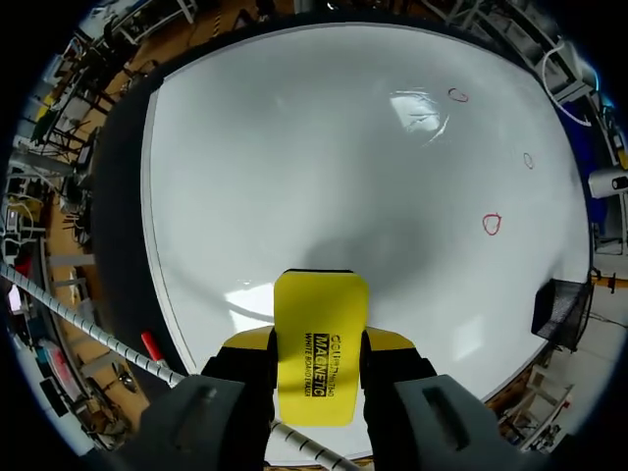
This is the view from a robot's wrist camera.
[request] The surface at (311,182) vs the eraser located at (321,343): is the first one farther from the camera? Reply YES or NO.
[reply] YES
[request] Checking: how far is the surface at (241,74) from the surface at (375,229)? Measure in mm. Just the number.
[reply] 221
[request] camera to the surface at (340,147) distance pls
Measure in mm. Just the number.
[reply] 163
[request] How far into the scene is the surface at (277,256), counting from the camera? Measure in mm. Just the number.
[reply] 161
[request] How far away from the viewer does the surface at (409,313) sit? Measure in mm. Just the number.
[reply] 160
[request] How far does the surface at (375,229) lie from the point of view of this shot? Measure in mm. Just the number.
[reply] 161
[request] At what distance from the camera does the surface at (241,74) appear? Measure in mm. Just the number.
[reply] 165
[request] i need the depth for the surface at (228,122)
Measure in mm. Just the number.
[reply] 163
